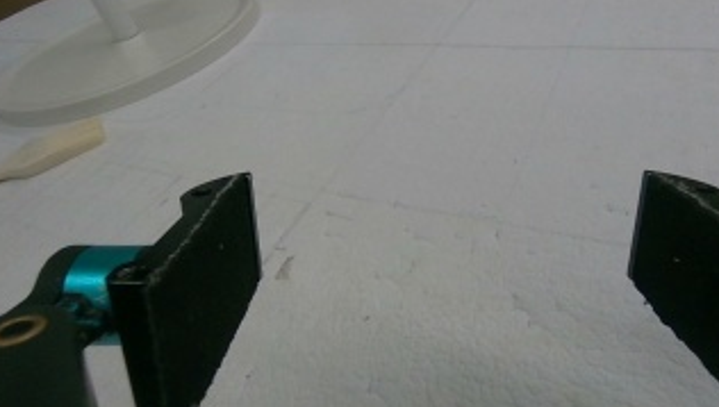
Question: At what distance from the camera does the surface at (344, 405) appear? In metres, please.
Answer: 0.135 metres

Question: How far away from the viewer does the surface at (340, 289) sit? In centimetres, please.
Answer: 16.5 centimetres

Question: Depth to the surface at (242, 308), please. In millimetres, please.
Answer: 95 millimetres

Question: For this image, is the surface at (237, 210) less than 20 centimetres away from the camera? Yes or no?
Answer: Yes

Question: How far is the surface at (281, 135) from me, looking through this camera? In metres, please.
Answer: 0.246 metres

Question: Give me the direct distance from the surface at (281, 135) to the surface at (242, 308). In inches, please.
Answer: 6.4 inches

